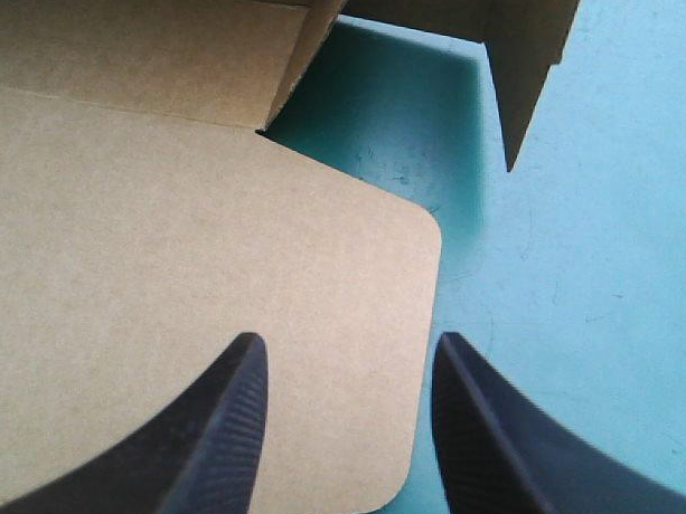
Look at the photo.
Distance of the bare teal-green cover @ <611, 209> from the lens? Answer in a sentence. The distance from the camera to the bare teal-green cover @ <611, 209> is 270 mm.
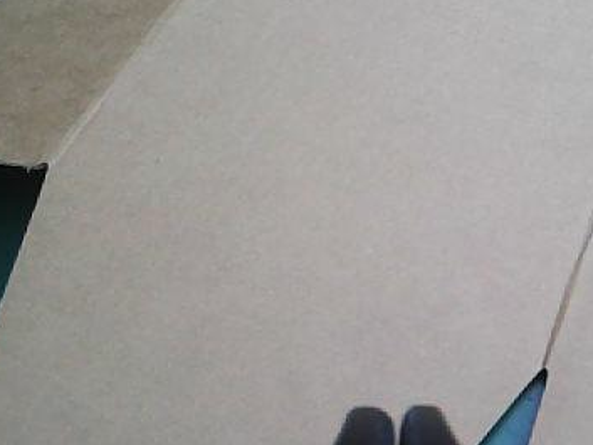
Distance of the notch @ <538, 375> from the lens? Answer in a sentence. The distance from the camera to the notch @ <538, 375> is 259 mm.
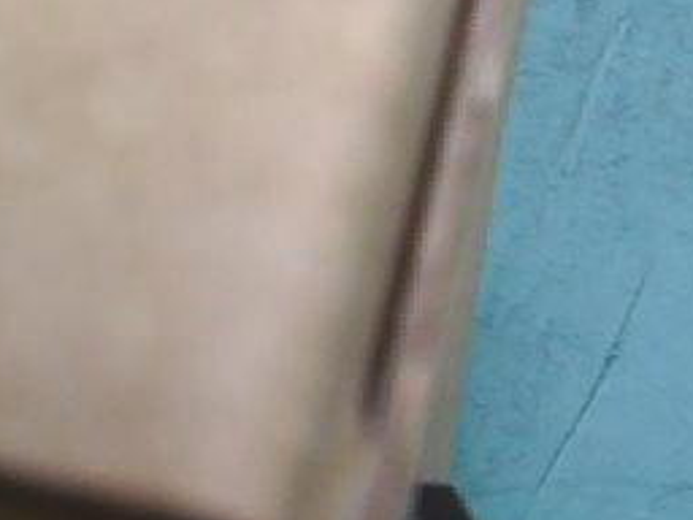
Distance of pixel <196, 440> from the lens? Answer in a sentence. The distance from the camera to pixel <196, 440> is 167 mm.
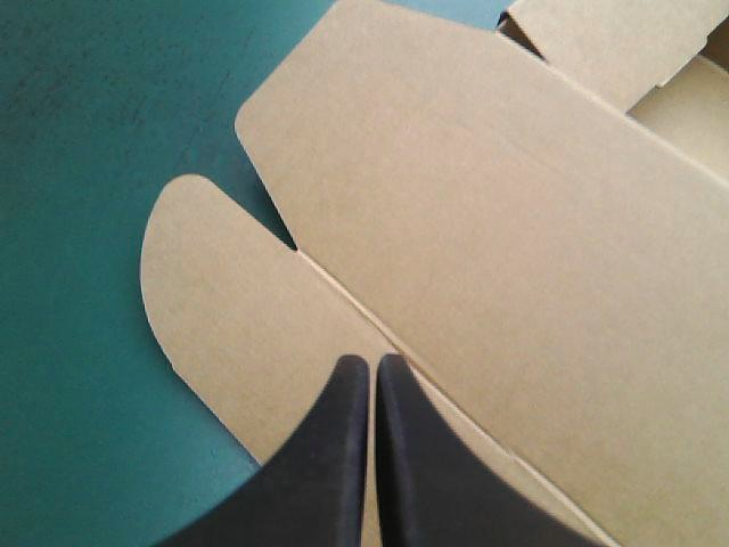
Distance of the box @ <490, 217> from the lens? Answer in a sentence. The distance from the camera to the box @ <490, 217> is 312 mm.
